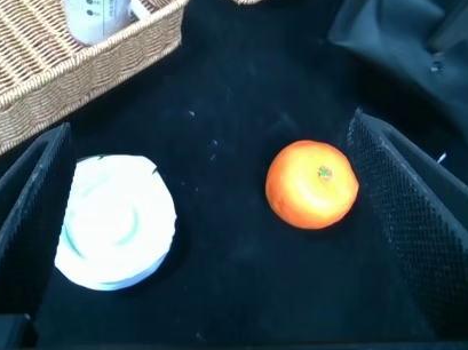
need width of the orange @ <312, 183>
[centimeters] 7.1 centimeters
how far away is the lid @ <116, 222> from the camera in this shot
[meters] 0.281 meters
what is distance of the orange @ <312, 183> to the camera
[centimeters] 29.5 centimeters
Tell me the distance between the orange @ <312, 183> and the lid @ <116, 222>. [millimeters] 158 millimeters
